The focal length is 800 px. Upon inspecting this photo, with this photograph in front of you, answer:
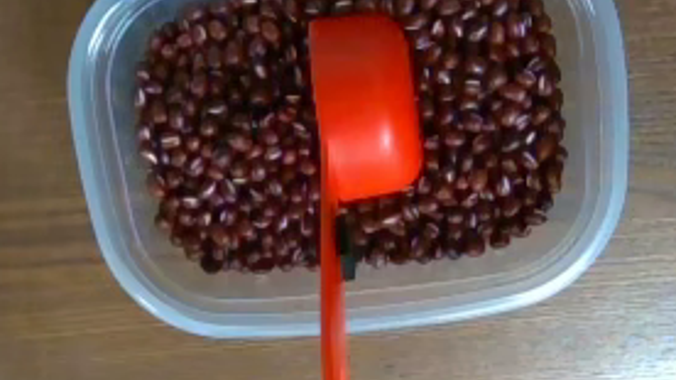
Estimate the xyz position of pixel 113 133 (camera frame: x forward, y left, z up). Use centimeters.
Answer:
(24.2, 6.7, 1.7)

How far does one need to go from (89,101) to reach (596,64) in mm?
146

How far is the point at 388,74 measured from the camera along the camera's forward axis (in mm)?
235

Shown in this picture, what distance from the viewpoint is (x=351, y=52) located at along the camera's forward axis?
23.6cm

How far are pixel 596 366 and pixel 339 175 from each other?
155 millimetres

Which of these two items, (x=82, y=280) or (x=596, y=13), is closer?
(x=596, y=13)

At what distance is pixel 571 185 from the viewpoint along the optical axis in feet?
0.82

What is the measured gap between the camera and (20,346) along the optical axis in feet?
1.09

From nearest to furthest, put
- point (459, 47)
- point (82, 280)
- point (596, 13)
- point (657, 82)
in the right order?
point (596, 13)
point (459, 47)
point (657, 82)
point (82, 280)

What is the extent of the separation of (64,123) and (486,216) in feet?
0.54

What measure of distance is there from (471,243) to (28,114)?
0.18m

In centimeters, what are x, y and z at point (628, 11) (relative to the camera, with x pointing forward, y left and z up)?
(29.2, -10.7, 6.5)

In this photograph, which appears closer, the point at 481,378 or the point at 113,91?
the point at 113,91

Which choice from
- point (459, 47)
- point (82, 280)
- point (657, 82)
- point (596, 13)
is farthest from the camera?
point (82, 280)

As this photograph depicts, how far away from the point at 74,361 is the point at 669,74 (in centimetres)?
26.3

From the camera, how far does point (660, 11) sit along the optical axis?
291 mm

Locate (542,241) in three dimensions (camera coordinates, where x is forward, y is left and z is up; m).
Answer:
(0.253, -0.066, -0.017)

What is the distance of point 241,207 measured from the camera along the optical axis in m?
0.26

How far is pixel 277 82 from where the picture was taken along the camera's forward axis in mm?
253

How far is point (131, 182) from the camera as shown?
0.815ft

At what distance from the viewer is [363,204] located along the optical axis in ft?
0.85

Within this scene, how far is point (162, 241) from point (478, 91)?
11.1 cm

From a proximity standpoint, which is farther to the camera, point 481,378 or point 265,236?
point 481,378
